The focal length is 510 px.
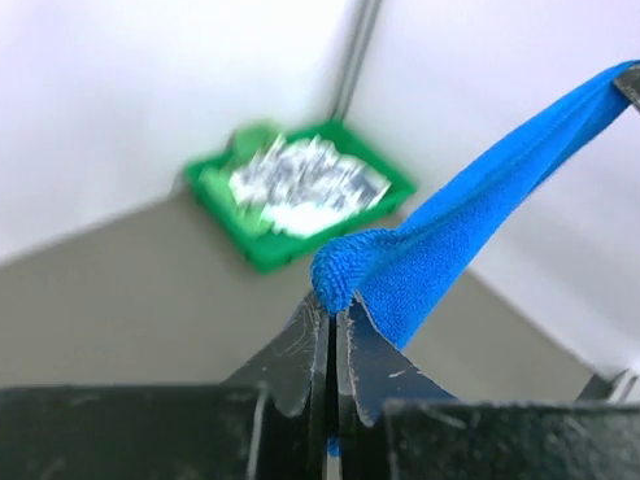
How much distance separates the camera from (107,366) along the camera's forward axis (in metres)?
0.666

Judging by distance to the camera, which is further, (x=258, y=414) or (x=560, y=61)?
(x=560, y=61)

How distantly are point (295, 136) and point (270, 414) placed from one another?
100.9cm

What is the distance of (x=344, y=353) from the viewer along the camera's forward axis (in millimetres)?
95

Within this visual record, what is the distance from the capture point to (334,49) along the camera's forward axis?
954 mm

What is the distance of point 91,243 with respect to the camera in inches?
31.29

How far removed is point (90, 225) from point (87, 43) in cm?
30.5

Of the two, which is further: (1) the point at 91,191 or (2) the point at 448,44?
(2) the point at 448,44

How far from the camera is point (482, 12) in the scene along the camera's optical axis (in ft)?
2.591

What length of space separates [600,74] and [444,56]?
0.601m

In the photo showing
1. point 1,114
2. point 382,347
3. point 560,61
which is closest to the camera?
point 382,347

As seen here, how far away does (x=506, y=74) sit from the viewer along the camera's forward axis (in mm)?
802

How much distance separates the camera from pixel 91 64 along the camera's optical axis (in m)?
0.636

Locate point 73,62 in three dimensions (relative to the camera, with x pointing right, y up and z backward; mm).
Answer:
(-302, 217, -619)

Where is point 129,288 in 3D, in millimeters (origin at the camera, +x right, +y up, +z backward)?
(-282, -72, -754)

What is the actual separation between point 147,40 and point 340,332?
0.672 meters

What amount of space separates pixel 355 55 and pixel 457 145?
0.271m

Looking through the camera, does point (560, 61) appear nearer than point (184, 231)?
Yes

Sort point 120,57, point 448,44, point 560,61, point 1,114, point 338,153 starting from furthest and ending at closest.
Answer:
point 338,153
point 448,44
point 560,61
point 120,57
point 1,114

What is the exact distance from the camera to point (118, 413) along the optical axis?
0.110 ft

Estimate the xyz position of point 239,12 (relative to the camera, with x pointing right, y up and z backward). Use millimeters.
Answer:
(-119, 336, -743)

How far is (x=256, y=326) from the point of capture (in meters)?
0.758

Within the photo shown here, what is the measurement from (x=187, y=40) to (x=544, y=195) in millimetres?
609
